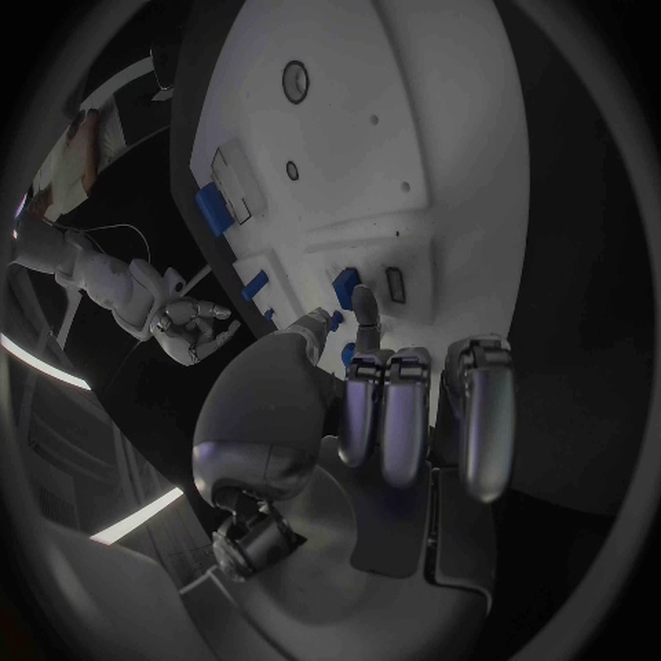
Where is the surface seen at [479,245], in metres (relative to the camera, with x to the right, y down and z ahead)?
(0.078, -0.036, 0.076)

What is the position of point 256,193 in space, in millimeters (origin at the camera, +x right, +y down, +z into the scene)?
(-75, -110, 158)

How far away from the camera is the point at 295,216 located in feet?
0.471

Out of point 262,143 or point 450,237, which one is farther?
point 262,143

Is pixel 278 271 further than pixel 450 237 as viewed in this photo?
Yes

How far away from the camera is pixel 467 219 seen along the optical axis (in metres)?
0.073

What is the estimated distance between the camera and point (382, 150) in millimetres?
73

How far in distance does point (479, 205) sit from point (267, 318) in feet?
0.994

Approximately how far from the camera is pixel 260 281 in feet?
0.764

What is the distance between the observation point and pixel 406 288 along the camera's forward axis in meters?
0.117

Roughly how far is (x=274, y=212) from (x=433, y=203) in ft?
0.485

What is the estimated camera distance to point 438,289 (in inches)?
4.32

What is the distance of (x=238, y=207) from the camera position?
0.166m

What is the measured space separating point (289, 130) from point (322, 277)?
0.339ft

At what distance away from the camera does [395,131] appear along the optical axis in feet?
0.209

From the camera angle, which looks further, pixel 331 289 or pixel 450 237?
pixel 331 289

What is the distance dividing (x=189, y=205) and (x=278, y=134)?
417 millimetres
